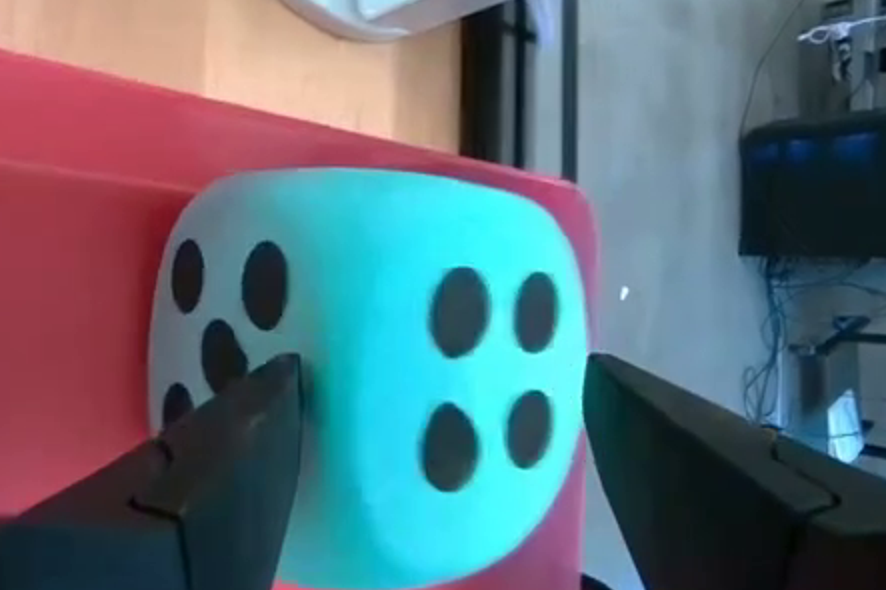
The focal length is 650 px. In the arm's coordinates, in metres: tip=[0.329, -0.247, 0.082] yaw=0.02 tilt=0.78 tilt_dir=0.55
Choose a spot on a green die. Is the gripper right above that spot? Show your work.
Green die: at (395, 397)
Where the gripper would land: (423, 377)
Error right in the image ≈ -0.005 m
Error up in the image ≈ -0.003 m
Image right, in the arm's axes = (cos(yaw), sin(yaw)) = (cos(0.02), sin(0.02)) = (1.000, 0.020)
Image up, in the arm's axes = (-sin(yaw), cos(yaw)) = (-0.020, 1.000)
Move = error right · image right + error up · image up = -0.005 · (1.000, 0.020) + (-0.003) · (-0.020, 1.000) = (-0.005, -0.003) m
Target = tip + move = (0.329, -0.247) + (-0.005, -0.003) = (0.324, -0.250) m
Length of the move = √((-0.005)² + (-0.003)²) = 0.006 m
Lined up (within 0.02 m)? 0.006 < 0.02, so yes
